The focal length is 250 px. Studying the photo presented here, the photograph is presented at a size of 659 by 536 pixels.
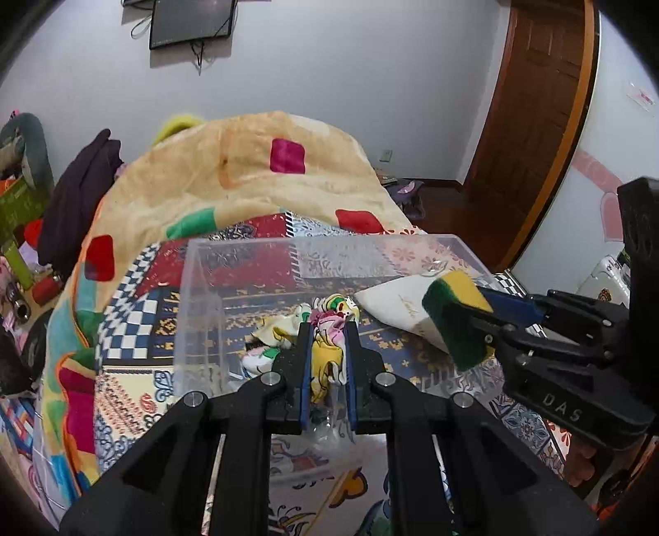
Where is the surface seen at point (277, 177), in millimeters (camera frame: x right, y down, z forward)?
(-108, -181, 492)

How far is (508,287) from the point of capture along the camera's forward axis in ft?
1.054

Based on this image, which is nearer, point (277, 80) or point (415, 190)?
point (277, 80)

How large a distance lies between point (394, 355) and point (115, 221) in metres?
0.540

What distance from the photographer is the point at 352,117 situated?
1324 millimetres

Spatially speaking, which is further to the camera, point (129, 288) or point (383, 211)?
point (383, 211)

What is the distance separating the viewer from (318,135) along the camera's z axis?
0.586m

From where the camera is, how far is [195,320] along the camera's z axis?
0.137 m

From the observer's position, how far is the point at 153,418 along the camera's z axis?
127mm

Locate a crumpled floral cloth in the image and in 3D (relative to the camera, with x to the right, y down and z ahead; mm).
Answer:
(325,354), at (-2, 41, 114)

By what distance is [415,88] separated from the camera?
1.281 metres

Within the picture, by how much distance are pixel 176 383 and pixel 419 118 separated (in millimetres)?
1865

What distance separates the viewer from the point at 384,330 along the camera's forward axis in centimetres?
22.7

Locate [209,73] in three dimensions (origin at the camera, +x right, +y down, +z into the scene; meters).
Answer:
(-0.583, -0.933, 0.858)

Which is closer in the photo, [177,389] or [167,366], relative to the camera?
[177,389]

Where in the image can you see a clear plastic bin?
[197,297]

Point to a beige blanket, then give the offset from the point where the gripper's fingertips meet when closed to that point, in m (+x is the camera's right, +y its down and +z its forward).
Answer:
[255, 173], offset (-0.157, -0.231, 0.367)

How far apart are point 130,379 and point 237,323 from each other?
0.112 metres

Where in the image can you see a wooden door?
[531,123]

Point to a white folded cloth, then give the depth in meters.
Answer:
[395, 300], 0.228 meters

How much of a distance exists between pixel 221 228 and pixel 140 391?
27.2 cm

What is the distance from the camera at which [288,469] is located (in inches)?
4.98
